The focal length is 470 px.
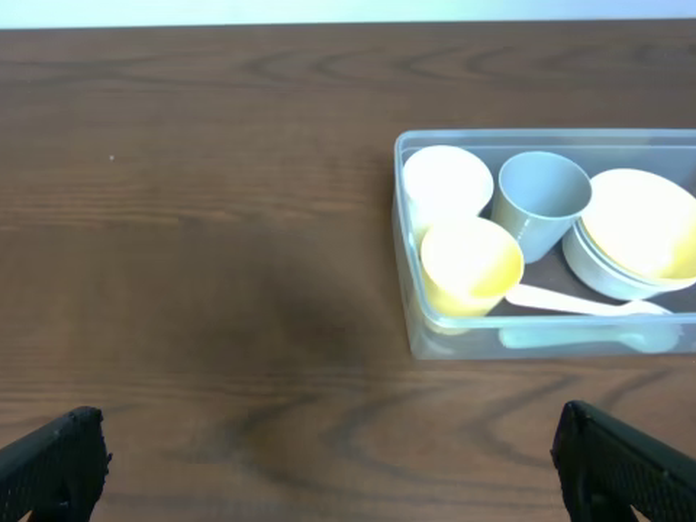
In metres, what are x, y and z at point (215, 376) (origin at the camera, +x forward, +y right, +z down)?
(0.381, -0.109, 0.095)

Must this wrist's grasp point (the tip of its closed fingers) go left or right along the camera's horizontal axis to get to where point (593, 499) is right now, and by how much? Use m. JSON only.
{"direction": "right", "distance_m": 0.050}

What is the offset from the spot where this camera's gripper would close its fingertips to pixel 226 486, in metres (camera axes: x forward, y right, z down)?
(0.244, -0.082, 0.131)

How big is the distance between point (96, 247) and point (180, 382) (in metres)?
0.166

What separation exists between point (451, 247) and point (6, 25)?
0.672 m

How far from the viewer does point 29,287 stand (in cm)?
41.1

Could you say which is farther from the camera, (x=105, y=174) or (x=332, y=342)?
(x=105, y=174)

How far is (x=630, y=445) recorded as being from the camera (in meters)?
0.076

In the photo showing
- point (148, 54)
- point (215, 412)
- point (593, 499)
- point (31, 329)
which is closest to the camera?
point (593, 499)

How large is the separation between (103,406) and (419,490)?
253 mm

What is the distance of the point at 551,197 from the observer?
42.8 centimetres

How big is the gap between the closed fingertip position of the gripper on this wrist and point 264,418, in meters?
0.292

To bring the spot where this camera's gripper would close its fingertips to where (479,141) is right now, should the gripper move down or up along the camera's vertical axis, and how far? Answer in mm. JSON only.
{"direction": "up", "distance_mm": 139}

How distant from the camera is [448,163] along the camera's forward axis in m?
0.410

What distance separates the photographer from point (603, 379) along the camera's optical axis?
406mm

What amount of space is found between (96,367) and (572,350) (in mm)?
395

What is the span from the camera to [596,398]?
0.397 metres

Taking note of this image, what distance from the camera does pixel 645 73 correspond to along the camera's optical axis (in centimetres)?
64.2

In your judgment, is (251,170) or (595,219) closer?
(595,219)

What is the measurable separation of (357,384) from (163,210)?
0.855ft

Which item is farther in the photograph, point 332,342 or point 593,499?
point 332,342

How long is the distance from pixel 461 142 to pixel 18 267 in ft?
1.389

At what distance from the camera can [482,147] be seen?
42.4 cm

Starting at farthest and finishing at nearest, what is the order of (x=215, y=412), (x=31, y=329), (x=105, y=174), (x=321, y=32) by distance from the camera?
(x=321, y=32), (x=105, y=174), (x=31, y=329), (x=215, y=412)

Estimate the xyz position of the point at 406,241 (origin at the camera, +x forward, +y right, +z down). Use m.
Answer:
(0.352, 0.043, -0.014)

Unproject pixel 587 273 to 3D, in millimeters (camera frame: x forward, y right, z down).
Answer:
(426, 211, 11)

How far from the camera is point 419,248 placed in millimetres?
366
